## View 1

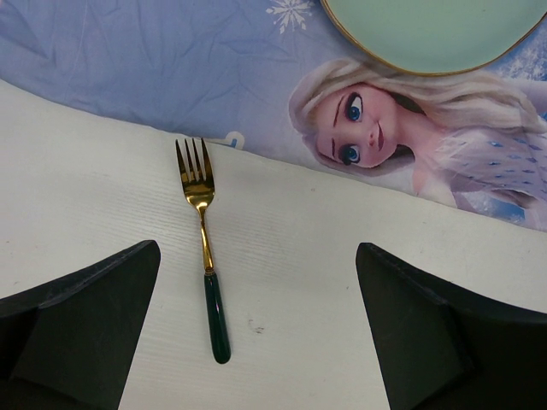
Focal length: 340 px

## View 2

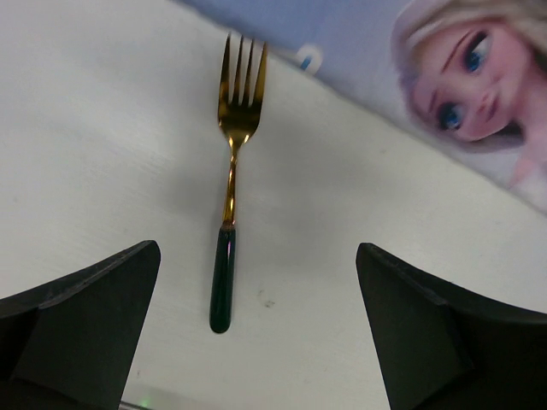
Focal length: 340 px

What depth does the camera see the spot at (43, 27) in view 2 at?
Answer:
0.165 m
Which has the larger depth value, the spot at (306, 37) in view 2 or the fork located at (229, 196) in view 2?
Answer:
the fork located at (229, 196) in view 2
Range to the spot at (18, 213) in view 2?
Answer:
0.201 m
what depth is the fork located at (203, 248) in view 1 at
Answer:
0.266 m
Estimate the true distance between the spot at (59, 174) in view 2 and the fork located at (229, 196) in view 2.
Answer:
0.100 m
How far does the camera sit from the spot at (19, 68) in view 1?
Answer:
0.218 m
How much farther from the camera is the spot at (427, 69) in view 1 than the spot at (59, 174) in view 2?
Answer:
0.042 m
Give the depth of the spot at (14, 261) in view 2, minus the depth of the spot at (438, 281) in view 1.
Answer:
0.117 m
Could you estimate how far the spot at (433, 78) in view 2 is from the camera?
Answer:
0.181 m
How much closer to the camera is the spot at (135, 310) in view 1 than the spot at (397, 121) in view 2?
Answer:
0.067 m
